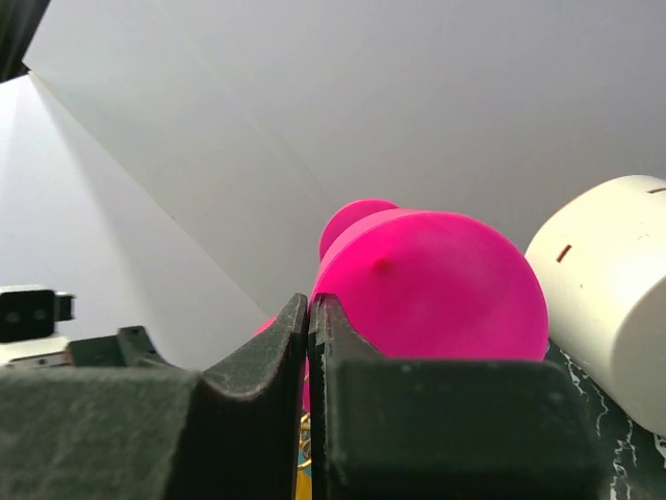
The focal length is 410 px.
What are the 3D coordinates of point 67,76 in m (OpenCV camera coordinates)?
(-0.583, -0.387, 0.885)

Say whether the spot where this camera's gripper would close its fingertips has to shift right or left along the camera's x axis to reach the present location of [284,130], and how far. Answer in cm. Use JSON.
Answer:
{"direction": "left", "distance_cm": 8.7}

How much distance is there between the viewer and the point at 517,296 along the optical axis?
5.43 inches

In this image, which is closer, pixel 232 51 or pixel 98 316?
pixel 232 51

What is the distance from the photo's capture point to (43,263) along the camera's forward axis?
2.655 ft

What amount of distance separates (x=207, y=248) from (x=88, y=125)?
39.7 centimetres

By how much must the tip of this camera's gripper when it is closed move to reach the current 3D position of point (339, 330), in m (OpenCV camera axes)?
(0.010, 0.002, -0.047)

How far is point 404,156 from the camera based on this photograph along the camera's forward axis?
2.410 feet

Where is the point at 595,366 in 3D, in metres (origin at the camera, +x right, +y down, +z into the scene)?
(0.265, 0.113, 0.409)

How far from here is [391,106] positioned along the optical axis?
68.7 cm

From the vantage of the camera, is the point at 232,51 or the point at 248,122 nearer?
the point at 232,51

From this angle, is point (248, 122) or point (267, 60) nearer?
point (267, 60)

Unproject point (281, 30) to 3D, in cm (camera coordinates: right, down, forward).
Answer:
(-8.7, -37.0, 67.4)

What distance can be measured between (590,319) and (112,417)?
17.79 inches

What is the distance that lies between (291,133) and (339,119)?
0.350 feet

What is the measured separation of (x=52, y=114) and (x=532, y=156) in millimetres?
989

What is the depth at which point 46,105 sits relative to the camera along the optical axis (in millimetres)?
897

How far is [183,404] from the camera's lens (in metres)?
0.031

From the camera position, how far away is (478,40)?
57.8cm

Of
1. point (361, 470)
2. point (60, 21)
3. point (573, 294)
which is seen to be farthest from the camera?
point (60, 21)

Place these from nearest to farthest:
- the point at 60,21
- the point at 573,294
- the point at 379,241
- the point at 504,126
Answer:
the point at 379,241, the point at 573,294, the point at 504,126, the point at 60,21

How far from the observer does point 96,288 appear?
0.865m

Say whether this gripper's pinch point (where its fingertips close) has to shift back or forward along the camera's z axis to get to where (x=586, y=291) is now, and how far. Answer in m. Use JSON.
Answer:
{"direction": "forward", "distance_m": 0.254}

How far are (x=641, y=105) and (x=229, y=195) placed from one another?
0.770 m

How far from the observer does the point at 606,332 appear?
37.4cm

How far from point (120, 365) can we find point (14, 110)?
0.819 metres

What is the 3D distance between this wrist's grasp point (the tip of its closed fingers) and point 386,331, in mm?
32
